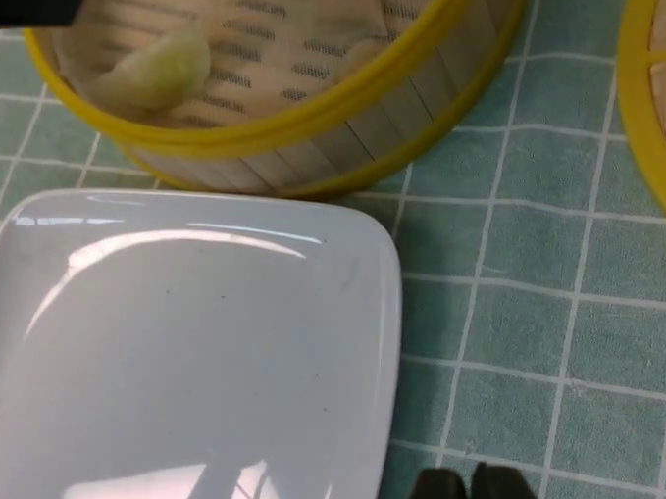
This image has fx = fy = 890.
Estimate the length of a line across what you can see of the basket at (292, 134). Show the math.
True span: about 22.9 cm
Edge pixels: (36, 66), (498, 66)
Span in the image = 498 - 36 = 462 px
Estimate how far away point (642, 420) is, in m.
0.377
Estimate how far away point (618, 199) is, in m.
0.410
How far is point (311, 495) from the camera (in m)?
0.403
